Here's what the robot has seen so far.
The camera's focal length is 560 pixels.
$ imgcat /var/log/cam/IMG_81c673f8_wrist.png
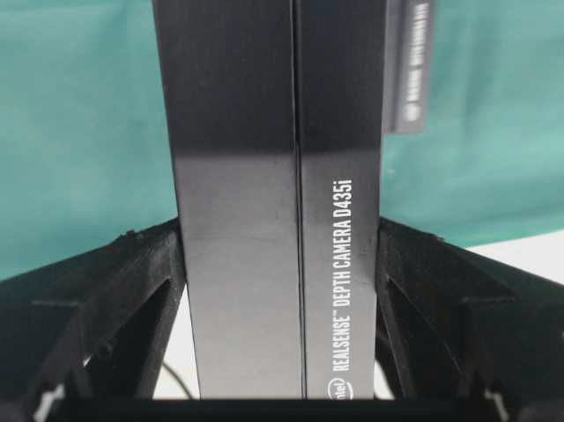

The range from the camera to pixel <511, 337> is 8.9 centimeters.
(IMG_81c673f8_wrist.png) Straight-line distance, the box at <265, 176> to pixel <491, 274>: 6.0 centimeters.
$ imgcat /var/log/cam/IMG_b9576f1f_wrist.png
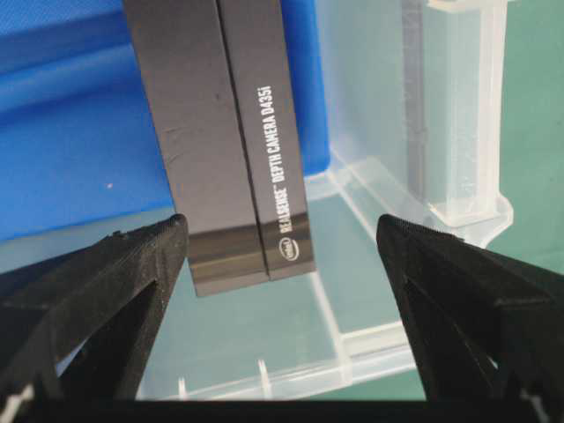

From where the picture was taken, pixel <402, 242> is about 14.2 centimeters away.
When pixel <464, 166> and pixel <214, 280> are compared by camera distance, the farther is pixel <214, 280>.
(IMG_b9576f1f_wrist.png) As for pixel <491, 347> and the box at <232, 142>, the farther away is the box at <232, 142>.
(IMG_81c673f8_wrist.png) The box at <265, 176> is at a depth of 14.3 centimeters.
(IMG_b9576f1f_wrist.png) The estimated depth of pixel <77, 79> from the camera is 27.6 centimeters.
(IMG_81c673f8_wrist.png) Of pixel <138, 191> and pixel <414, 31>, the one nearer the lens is pixel <414, 31>.
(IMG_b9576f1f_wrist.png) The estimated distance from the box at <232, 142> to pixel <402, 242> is 8.4 centimeters.
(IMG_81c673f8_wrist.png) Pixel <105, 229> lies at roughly 47.3 centimeters from the camera.
